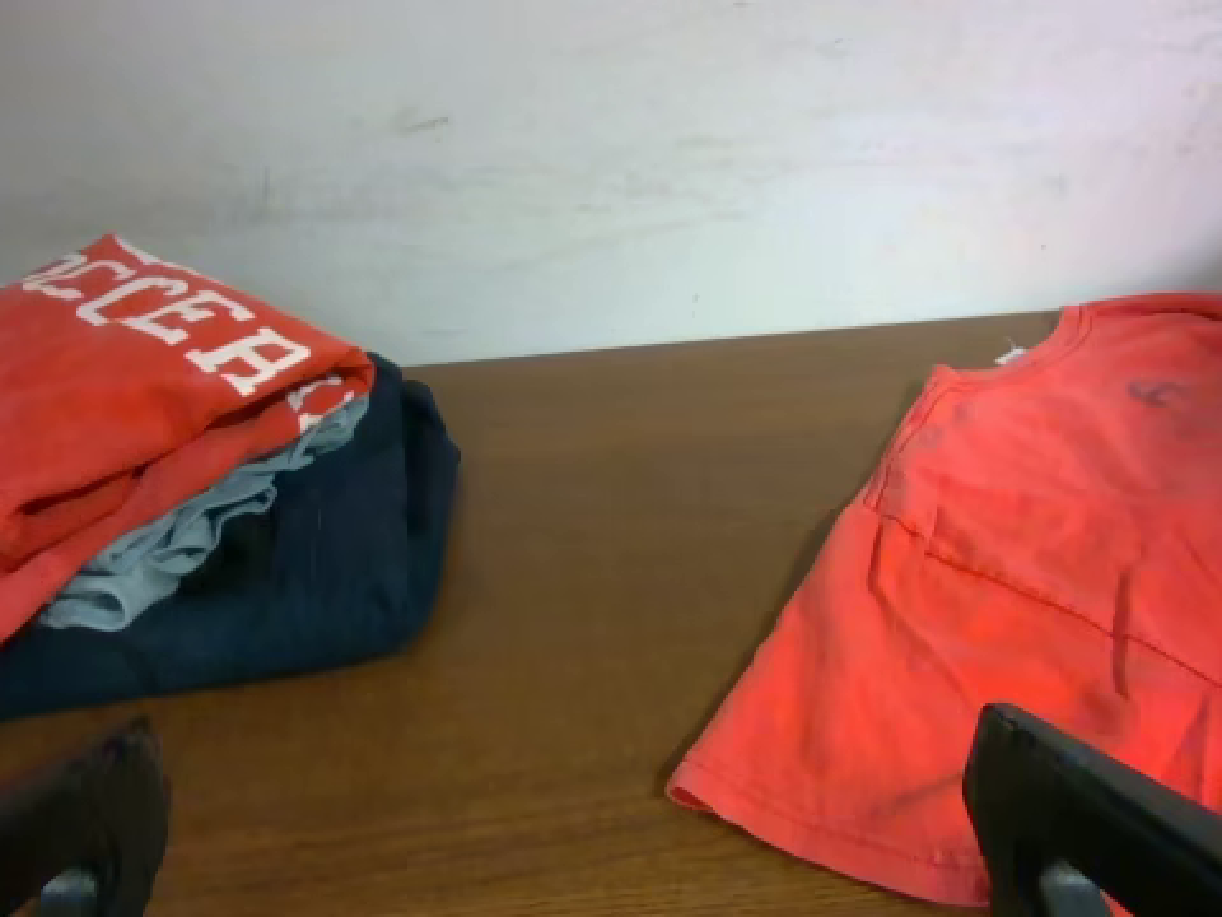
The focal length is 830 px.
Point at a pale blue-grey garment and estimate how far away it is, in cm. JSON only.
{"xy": [126, 582], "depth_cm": 31.5}
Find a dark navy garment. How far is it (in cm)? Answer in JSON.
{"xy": [306, 599], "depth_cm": 33.5}
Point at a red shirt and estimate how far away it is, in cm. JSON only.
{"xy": [1098, 561], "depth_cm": 37.7}
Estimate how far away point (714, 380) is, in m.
0.570
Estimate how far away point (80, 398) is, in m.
0.320
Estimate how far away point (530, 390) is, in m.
0.575
